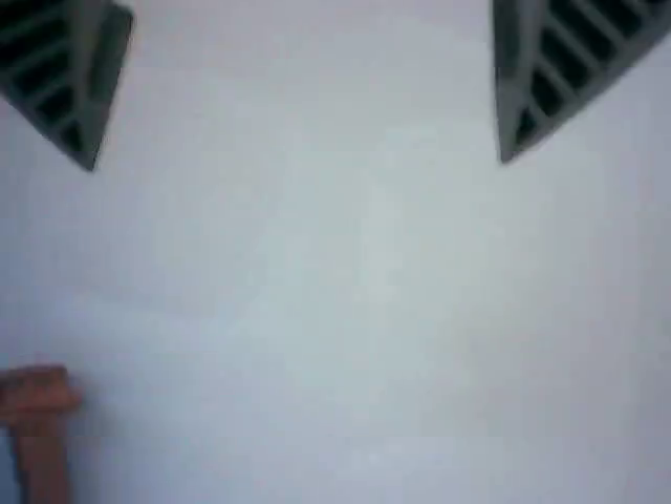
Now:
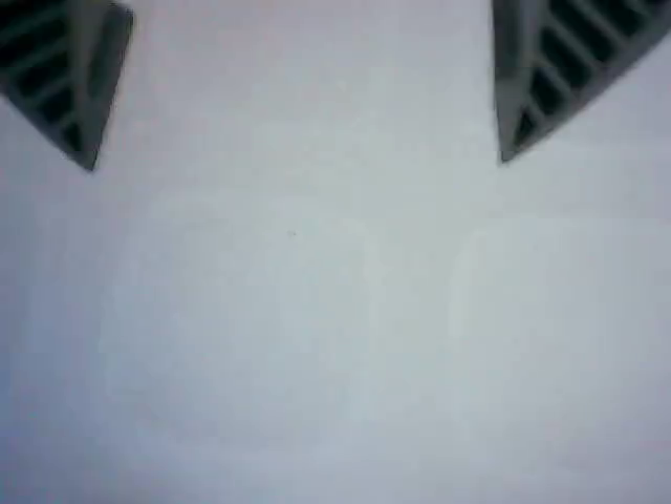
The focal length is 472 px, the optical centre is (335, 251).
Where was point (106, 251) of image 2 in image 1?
[135, 296]
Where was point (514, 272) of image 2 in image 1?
[545, 353]
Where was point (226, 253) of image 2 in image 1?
[254, 308]
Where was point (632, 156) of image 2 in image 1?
[656, 242]
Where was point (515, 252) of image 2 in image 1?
[545, 331]
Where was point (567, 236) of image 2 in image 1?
[598, 319]
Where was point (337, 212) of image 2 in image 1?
[367, 274]
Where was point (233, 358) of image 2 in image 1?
[243, 427]
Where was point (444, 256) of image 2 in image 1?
[472, 330]
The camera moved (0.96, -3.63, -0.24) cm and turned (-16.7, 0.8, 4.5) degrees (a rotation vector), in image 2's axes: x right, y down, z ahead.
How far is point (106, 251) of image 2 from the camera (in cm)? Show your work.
In image 1: (135, 296)
Lens distortion: small
Corrected for the turn = (135, 296) rotated by (16.7, -0.8, -4.5) degrees = (124, 173)
Shift in y = 173 - 251 = -78 px
Pixels from centre = 173 - 251 = -78 px
Depth = (focal length * move down - pixels from centre * move ahead) / shift = (472 * (-3.63) - (-78) * (-0.24)) / (-78) = (-1713.36 - 18.72) / (-78) = -1732.08 / (-78) = 22.2 cm
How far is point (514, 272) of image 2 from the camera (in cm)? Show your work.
In image 1: (545, 353)
Lens distortion: small
Corrected for the turn = (545, 353) rotated by (16.7, -0.8, -4.5) degrees = (536, 198)
Shift in y = 198 - 272 = -74 px
Pixels from centre = 198 - 251 = -53 px
Depth = (focal length * move down - pixels from centre * move ahead) / shift = (472 * (-3.63) - (-53) * (-0.24)) / (-74) = (-1713.36 - 12.72) / (-74) = -1726.08 / (-74) = 23.3 cm
